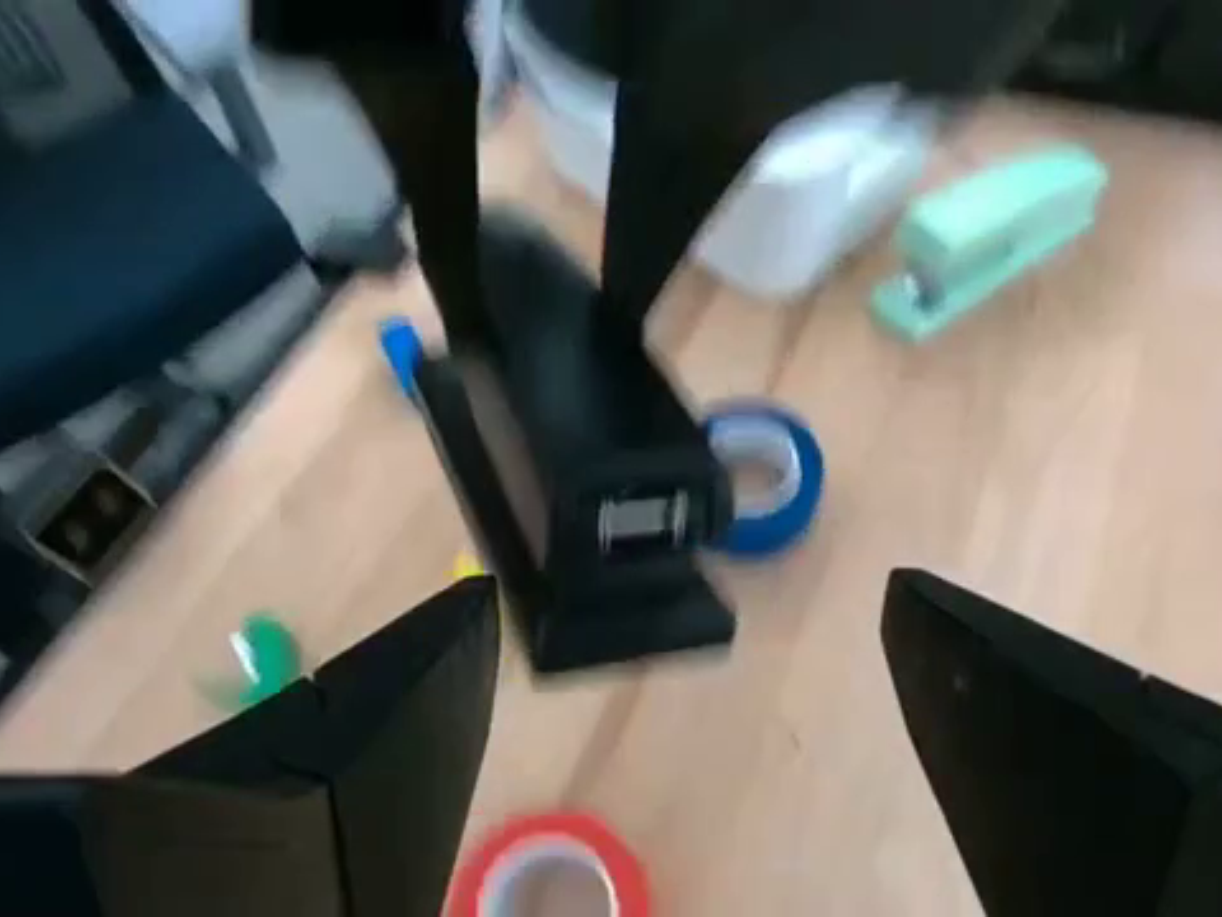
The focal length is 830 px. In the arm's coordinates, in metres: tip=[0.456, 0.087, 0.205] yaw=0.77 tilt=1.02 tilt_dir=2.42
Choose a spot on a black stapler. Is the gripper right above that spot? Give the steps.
Black stapler: pixel (586, 472)
Where the gripper would land: (721, 893)
Error right in the picture: about -0.014 m
Error up in the picture: about 0.021 m
Picture right, in the arm's axes = (cos(yaw), sin(yaw)) = (cos(0.77), sin(0.77)) = (0.718, 0.696)
Picture up, in the arm's axes = (-sin(yaw), cos(yaw)) = (-0.696, 0.718)
Move = error right * picture right + error up * picture up = -0.014 * (0.718, 0.696) + 0.021 * (-0.696, 0.718) = (-0.025, 0.005) m
New position = tip + move = (0.456, 0.087) + (-0.025, 0.005) = (0.431, 0.092) m
Distance to move = sqrt((-0.025)^2 + 0.005^2) = 0.025 m
Lined up (within 0.02 m)? 0.025 >= 0.02, so no
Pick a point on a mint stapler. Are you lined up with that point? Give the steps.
Mint stapler: pixel (994, 225)
Where the gripper would land: (721, 893)
Error right in the picture: about 0.134 m
Error up in the picture: about 0.239 m
Picture right, in the arm's axes = (cos(yaw), sin(yaw)) = (cos(0.77), sin(0.77)) = (0.718, 0.696)
Picture up, in the arm's axes = (-sin(yaw), cos(yaw)) = (-0.696, 0.718)
Move = error right * picture right + error up * picture up = 0.134 * (0.718, 0.696) + 0.239 * (-0.696, 0.718) = (-0.070, 0.265) m
New position = tip + move = (0.456, 0.087) + (-0.070, 0.265) = (0.386, 0.352) m
Distance to move = sqrt((-0.070)^2 + 0.265^2) = 0.274 m
Lined up (within 0.02 m)? 0.274 >= 0.02, so no
